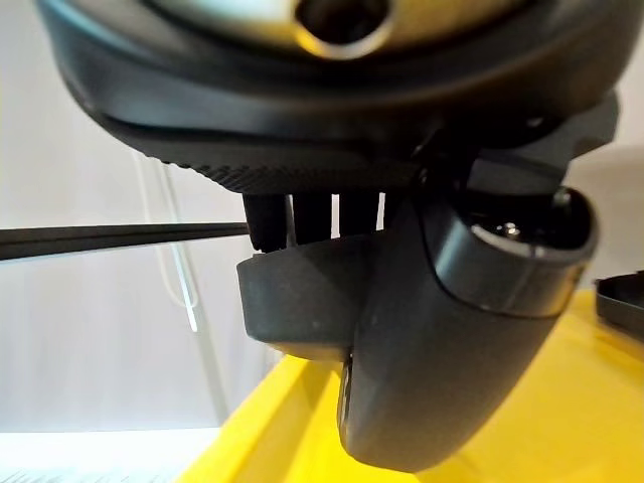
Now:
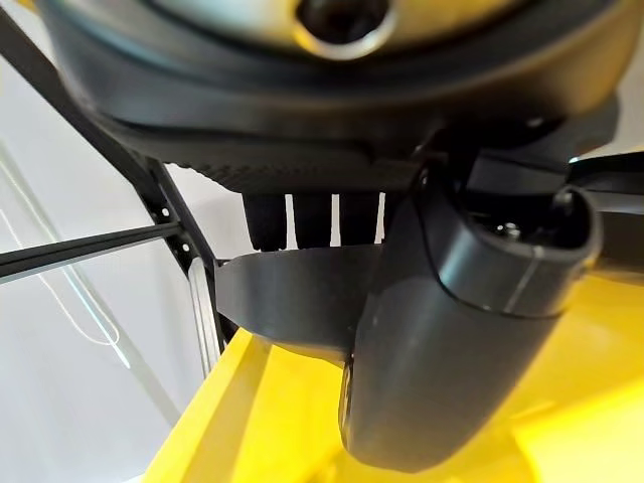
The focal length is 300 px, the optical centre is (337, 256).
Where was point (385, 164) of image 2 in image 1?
on the gripper
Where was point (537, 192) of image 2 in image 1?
on the gripper
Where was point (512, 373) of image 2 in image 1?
on the gripper
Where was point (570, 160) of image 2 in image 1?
on the gripper
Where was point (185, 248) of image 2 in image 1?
hidden
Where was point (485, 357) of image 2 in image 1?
on the gripper
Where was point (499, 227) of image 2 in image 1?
on the gripper
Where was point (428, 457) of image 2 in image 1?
on the gripper
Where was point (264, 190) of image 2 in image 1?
on the gripper
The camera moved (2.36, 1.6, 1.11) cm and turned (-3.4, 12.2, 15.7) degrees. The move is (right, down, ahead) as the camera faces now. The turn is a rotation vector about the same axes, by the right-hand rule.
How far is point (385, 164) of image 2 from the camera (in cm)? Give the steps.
Match in image 1: it moves with the camera, so can't triangulate
Estimated depth: about 6.1 cm
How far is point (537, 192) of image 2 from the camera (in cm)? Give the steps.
Match in image 1: it moves with the camera, so can't triangulate
Estimated depth: about 5.4 cm
